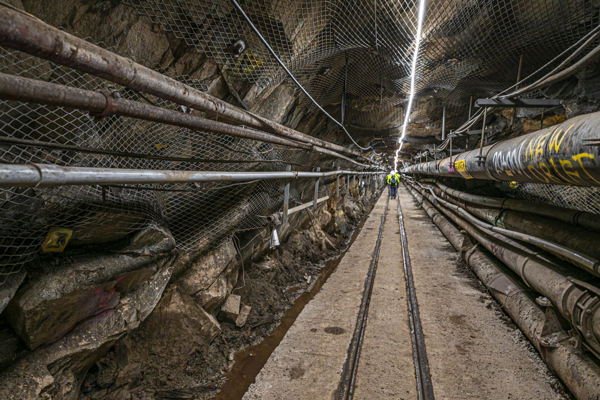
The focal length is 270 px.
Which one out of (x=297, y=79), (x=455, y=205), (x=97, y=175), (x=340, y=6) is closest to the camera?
(x=97, y=175)

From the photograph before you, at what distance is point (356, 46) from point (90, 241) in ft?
13.2

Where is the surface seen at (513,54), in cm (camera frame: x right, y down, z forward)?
(308, -209, 393)

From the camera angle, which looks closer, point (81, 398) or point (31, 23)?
point (31, 23)

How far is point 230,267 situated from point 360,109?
4.74 m

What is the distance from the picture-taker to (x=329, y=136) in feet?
23.6

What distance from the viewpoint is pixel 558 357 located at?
2500 millimetres

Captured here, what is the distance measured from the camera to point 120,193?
232 centimetres

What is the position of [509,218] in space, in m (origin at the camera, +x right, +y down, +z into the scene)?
(3.18, 0.28, 4.15)

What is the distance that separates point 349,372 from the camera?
273 cm

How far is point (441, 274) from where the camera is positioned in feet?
17.4

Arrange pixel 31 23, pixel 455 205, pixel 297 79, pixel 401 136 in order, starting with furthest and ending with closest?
pixel 401 136
pixel 455 205
pixel 297 79
pixel 31 23

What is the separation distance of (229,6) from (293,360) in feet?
11.8

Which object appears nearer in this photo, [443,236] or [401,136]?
[443,236]

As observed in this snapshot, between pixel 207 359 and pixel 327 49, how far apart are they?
416 cm

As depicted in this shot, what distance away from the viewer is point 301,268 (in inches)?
222

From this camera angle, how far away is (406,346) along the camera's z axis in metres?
3.12

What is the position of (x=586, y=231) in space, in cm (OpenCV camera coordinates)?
(291, 32, 278)

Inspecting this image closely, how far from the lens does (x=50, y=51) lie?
105 centimetres

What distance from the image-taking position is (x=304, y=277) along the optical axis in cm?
537

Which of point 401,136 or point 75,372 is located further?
point 401,136

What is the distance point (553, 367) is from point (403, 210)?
12.7 m

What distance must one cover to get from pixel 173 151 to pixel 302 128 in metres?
3.15
